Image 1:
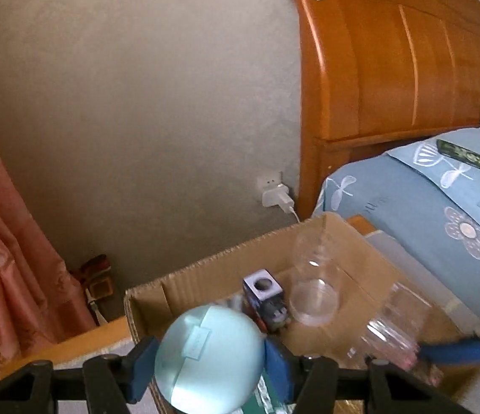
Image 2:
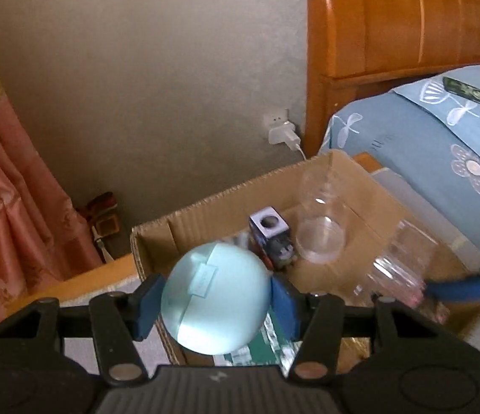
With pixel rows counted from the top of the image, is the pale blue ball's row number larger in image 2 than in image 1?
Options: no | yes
no
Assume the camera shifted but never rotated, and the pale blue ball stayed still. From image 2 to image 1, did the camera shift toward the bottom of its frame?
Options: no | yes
no
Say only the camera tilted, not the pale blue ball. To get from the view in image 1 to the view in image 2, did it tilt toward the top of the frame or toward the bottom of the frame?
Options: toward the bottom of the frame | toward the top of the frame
toward the bottom of the frame
